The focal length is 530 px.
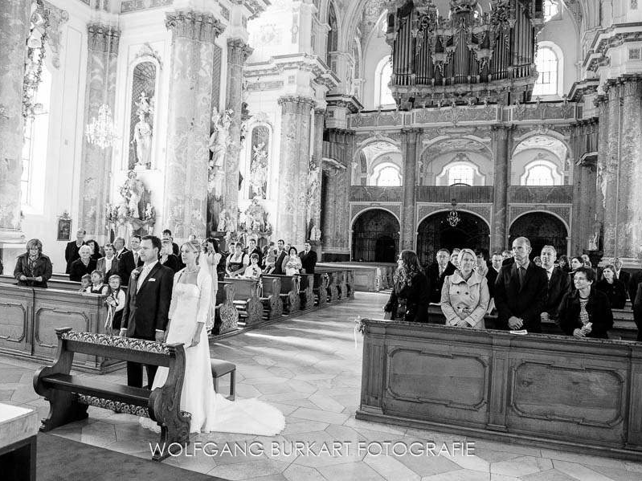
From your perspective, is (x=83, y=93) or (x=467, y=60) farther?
(x=467, y=60)

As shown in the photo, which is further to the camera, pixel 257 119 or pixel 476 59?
pixel 476 59

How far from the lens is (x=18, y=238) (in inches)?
407

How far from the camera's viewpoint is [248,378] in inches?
265

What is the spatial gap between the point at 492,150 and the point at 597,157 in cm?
564

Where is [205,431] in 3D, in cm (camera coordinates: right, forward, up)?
(-104, 471, -171)

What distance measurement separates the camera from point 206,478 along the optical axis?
12.5 ft

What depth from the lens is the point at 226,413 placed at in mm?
5043

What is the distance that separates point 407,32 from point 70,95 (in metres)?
17.5

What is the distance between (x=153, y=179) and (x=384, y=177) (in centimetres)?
2273

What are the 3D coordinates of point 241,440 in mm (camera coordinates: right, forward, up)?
(-696, 4606, -1748)

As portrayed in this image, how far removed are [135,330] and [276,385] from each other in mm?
2020

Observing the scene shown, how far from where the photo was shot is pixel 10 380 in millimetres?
6054

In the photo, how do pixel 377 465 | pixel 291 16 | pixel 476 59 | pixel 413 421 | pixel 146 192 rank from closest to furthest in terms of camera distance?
1. pixel 377 465
2. pixel 413 421
3. pixel 146 192
4. pixel 291 16
5. pixel 476 59

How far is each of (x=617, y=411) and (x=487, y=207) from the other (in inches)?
853

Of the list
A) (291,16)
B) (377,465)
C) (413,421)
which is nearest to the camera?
(377,465)

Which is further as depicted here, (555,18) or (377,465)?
(555,18)

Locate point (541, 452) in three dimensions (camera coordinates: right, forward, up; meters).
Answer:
(1.89, 4.58, -1.82)

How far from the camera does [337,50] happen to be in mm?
25018

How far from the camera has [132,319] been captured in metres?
5.16

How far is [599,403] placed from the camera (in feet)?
15.0

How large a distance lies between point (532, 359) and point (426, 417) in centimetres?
113

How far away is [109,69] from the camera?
13.7 m
